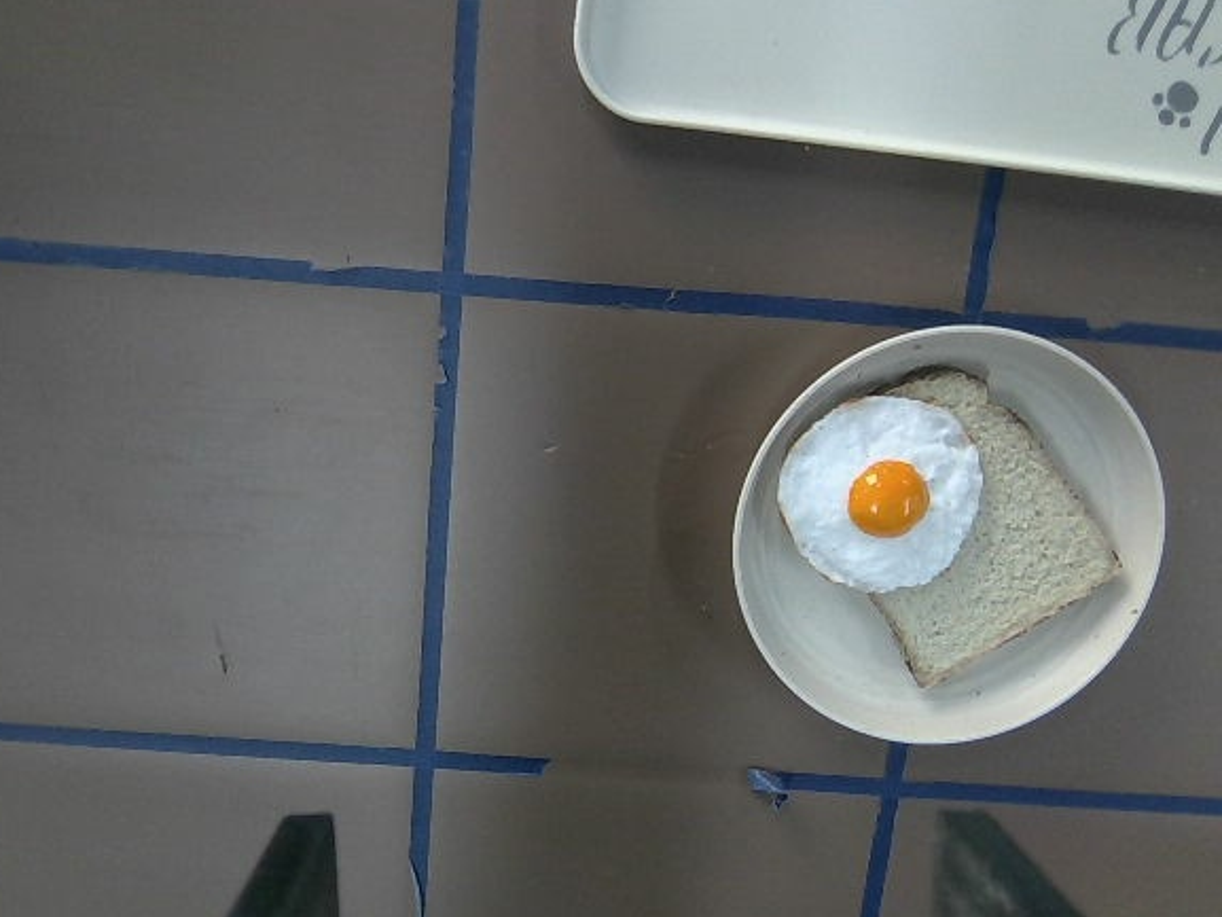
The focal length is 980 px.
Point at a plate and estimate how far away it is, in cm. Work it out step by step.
Pixel: (820, 632)
Edge pixels: (733, 534), (1163, 534)
Span in the image = 1163 − 733 = 430 px
Physical span ≈ 19.9 cm
Depth = focal length × physical span ÷ span in the image = 980 × 19.9 ÷ 430 = 45.4 cm
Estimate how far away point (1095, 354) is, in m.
0.461
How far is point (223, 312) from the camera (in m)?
0.454
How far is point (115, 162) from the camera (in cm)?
44.0
